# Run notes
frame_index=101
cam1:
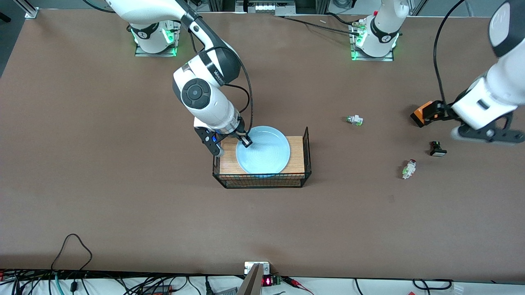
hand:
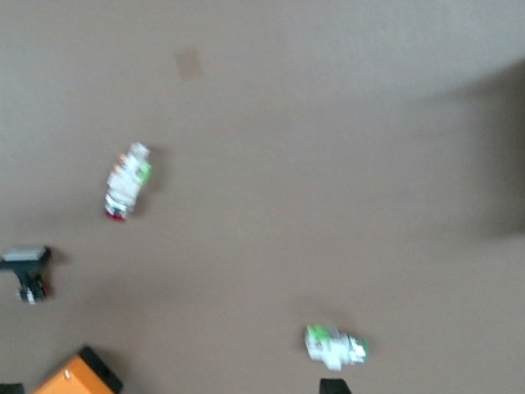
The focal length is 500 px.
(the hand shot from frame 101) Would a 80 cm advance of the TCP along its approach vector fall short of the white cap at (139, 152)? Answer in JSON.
{"answer": false}
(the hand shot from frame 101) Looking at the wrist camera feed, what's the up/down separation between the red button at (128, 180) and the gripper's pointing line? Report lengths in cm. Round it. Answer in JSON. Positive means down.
{"down_cm": -6}
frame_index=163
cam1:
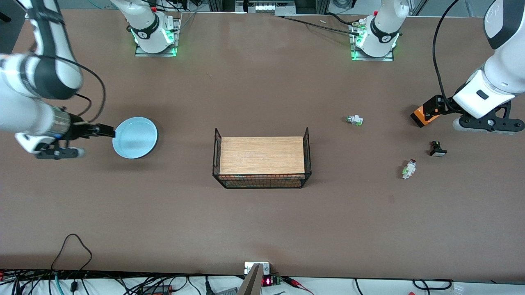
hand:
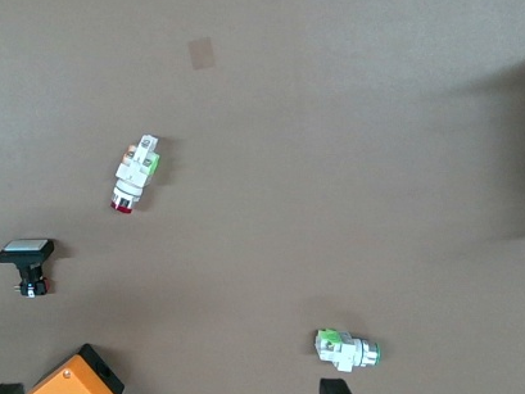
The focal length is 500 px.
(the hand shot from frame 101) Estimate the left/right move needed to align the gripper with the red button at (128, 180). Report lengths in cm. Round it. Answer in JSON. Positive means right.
{"right_cm": -7}
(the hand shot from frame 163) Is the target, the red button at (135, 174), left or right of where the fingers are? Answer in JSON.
{"answer": "left"}
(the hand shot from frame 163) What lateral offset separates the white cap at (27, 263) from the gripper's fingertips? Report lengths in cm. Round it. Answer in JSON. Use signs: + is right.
{"right_cm": -18}
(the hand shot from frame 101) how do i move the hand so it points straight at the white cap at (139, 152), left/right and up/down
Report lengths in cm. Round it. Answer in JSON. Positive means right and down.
{"right_cm": -6, "down_cm": -9}
